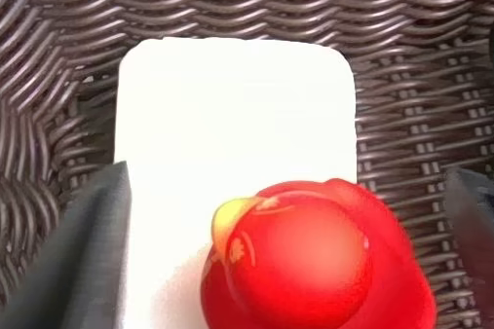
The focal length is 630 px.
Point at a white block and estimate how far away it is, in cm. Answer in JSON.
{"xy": [237, 107], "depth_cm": 15.6}
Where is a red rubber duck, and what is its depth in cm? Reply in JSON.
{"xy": [315, 287], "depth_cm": 10.7}
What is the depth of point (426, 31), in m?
0.192
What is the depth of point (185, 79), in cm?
15.7
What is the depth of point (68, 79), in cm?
17.9
